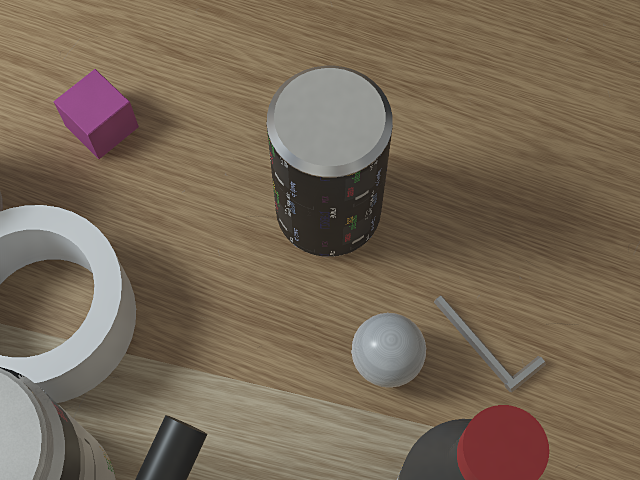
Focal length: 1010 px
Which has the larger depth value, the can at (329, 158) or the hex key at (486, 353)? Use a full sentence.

Depth comparison of the can at (329, 158) and the hex key at (486, 353): the farther is the hex key.

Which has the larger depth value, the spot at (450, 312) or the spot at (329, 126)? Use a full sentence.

Depth comparison of the spot at (450, 312) and the spot at (329, 126): the farther is the spot at (450, 312).

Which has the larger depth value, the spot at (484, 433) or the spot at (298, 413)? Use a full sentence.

Depth comparison of the spot at (484, 433) and the spot at (298, 413): the farther is the spot at (298, 413).

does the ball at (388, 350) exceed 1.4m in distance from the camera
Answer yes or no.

no

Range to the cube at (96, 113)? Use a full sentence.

The z-distance from the camera to the cube at (96, 113) is 0.63m.

